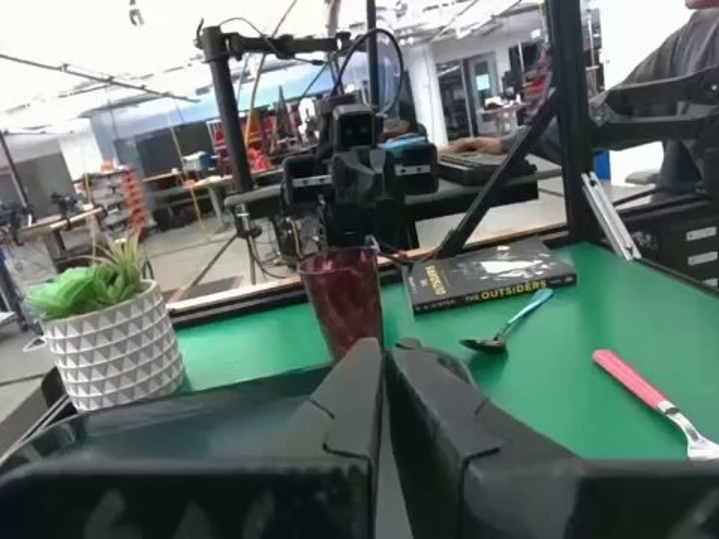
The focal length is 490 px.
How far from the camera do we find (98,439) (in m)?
0.517

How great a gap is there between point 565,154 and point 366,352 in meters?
0.808

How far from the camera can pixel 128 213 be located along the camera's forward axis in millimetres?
5464

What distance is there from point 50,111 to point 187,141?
4.898 feet

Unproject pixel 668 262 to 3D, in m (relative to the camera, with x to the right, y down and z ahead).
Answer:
(0.521, -0.011, 0.837)

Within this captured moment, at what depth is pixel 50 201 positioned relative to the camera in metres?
5.215

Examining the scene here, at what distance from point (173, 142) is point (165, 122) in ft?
0.789

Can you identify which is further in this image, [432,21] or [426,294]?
[432,21]

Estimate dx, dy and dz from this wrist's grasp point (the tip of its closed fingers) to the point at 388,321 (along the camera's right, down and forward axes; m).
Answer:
(0.034, 0.051, 0.567)

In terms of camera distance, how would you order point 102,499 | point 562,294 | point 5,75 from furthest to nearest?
point 5,75 > point 562,294 > point 102,499

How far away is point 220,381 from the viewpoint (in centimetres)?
60.9

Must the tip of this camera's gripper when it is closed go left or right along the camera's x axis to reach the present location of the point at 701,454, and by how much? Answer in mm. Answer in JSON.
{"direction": "right", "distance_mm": 221}

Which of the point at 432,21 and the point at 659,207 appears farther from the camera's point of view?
the point at 432,21

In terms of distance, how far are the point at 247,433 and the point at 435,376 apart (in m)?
0.436

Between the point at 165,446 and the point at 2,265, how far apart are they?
5.643m

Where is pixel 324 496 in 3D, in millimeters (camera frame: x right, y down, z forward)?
(-3, 16, 34)

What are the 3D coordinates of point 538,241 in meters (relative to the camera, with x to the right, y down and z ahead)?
(0.295, -0.046, 0.816)

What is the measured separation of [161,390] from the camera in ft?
1.899

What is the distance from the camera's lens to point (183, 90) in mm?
5332

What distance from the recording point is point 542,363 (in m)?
0.494

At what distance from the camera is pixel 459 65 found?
17.383 ft

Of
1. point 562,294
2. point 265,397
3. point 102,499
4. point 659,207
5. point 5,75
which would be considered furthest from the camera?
point 5,75

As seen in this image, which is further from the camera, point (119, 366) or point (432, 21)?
point (432, 21)

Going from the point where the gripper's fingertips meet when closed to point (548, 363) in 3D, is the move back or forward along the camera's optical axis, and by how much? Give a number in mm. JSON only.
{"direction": "forward", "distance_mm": 383}

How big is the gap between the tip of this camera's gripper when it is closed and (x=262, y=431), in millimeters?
399

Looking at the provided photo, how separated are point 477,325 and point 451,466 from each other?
565mm

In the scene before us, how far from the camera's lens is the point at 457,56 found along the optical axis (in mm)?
5285
